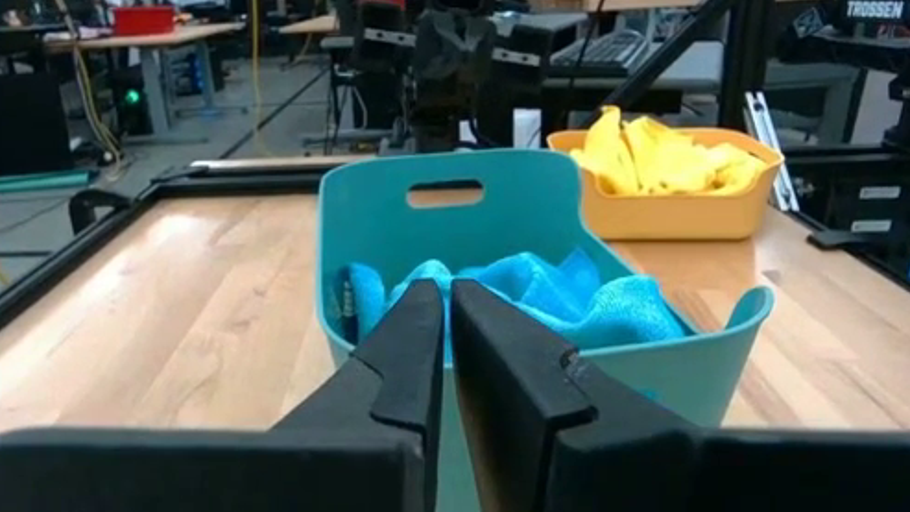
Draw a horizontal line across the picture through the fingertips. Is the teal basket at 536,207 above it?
yes

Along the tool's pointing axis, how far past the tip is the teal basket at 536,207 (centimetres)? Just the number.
34

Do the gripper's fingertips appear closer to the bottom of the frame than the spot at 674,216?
yes

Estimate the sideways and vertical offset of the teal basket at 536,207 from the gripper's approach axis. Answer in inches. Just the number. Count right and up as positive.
[4, -4]

